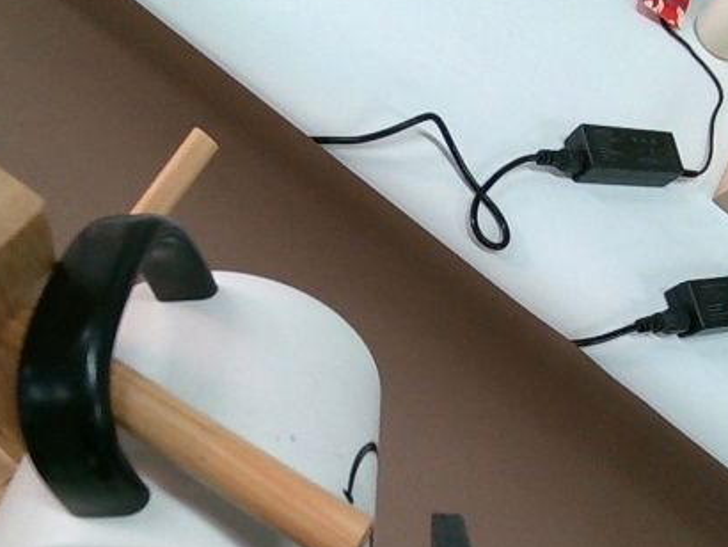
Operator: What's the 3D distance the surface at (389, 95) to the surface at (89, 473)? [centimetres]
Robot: 51.8 centimetres
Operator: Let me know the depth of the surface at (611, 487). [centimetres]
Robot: 50.5 centimetres
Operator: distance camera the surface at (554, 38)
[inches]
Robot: 27.1 inches
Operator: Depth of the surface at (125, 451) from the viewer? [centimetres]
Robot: 12.9 centimetres
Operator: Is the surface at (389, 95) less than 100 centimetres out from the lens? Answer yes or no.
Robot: yes
